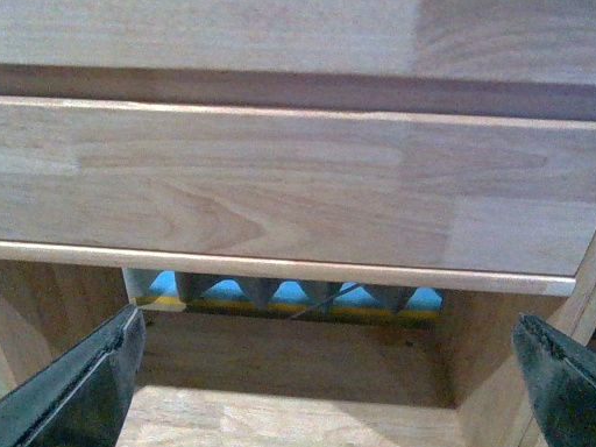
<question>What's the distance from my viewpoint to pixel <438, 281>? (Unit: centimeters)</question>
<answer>Estimated at 40.8 cm.</answer>
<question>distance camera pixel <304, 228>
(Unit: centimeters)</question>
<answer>Roughly 38.7 cm.</answer>
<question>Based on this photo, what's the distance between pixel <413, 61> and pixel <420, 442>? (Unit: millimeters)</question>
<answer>I'd say 547 mm.</answer>
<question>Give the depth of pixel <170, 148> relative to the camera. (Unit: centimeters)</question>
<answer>The camera is 35.6 cm from pixel <170, 148>.</answer>
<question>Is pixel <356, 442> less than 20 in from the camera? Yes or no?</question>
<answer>no</answer>
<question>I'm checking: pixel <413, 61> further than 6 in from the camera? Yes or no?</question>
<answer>yes</answer>
